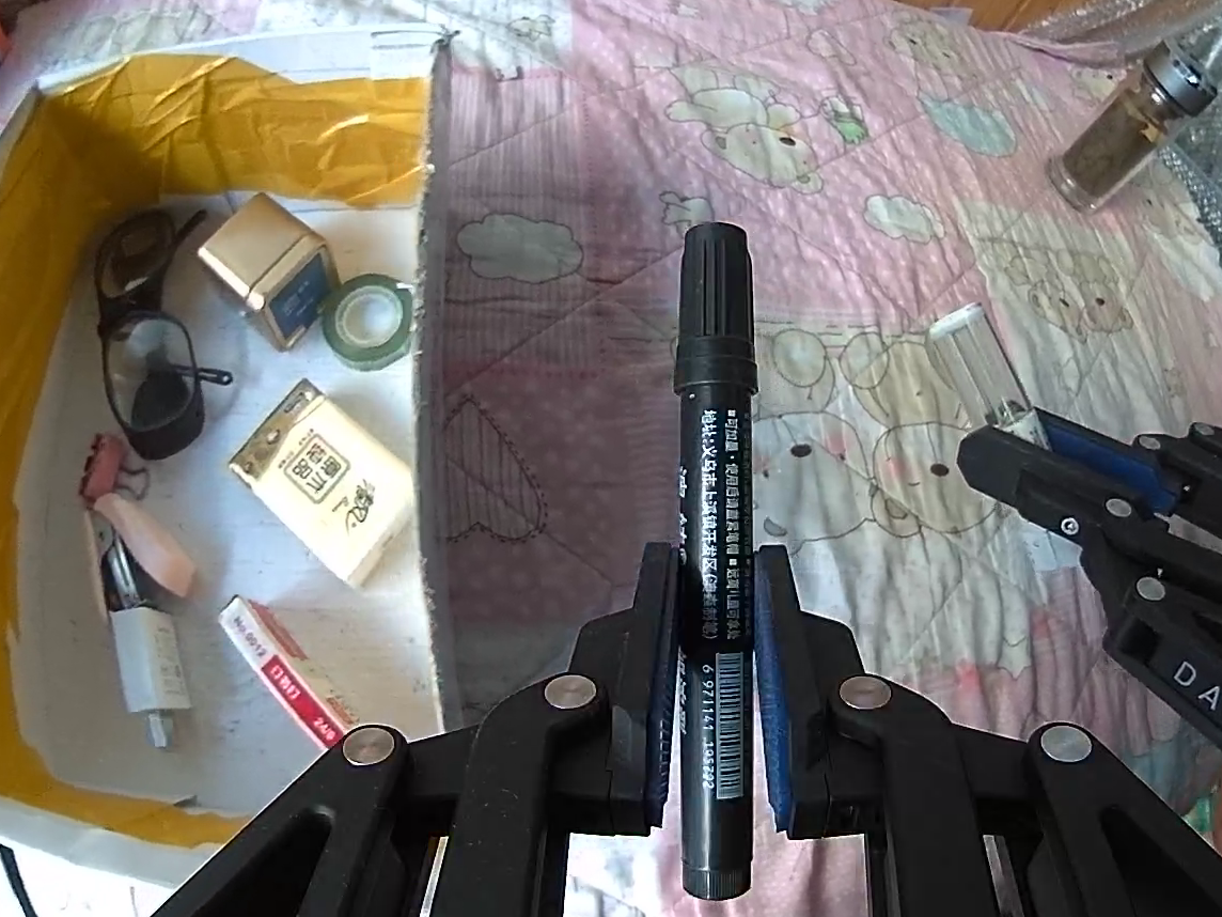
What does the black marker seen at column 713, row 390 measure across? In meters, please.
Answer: 0.013 m
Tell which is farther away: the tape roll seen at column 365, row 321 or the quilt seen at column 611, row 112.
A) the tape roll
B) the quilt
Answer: B
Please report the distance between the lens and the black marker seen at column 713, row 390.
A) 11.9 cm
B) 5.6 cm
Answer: A
